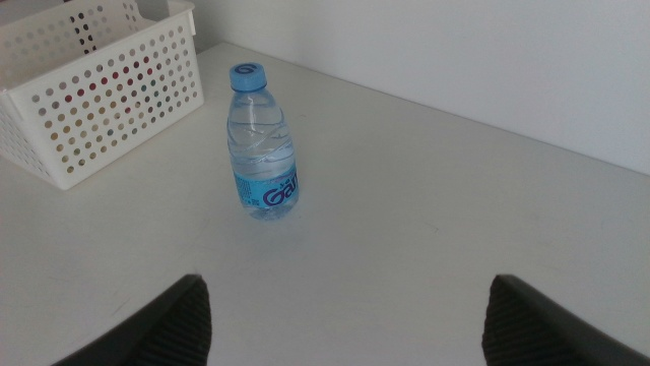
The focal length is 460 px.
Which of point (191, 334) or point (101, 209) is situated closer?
point (191, 334)

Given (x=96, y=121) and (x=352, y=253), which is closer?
(x=352, y=253)

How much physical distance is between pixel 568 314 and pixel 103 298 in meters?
0.416

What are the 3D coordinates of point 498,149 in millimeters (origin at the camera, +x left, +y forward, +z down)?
(-217, 557, -43)

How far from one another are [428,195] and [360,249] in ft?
0.359

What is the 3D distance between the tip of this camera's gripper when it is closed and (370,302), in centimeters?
29.0

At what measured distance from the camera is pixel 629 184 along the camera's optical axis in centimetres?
49.2

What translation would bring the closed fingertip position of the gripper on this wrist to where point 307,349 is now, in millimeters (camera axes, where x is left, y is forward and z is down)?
(17, 247, 98)

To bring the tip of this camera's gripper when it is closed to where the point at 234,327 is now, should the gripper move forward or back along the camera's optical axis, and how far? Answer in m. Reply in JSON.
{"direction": "forward", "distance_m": 0.267}

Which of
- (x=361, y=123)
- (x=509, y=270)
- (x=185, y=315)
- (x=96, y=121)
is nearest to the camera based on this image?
(x=185, y=315)

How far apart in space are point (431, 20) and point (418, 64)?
2.51 inches

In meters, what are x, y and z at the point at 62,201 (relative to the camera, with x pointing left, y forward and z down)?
(0.297, 0.534, 0.019)

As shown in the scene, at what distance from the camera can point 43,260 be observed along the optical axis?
1.513ft

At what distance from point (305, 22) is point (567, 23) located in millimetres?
367

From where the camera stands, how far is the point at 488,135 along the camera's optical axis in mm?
582

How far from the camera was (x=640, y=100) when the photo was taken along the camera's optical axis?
49.5cm

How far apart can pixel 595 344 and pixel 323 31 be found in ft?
2.193

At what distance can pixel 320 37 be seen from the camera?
2.314 ft

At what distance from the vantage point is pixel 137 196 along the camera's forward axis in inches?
20.98

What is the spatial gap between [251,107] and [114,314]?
21.9 cm

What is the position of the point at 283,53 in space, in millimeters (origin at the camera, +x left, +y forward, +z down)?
(59, 778, -223)

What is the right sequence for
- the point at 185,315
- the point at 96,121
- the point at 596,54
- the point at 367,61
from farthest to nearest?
the point at 367,61 > the point at 96,121 > the point at 596,54 > the point at 185,315

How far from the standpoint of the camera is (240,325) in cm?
38.8

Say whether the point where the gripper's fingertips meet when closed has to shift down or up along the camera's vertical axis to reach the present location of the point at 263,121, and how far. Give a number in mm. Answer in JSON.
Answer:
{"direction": "up", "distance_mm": 91}

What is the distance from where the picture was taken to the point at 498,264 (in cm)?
42.1

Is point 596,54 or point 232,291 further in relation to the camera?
point 596,54

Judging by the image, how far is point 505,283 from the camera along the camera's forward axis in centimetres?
10.9
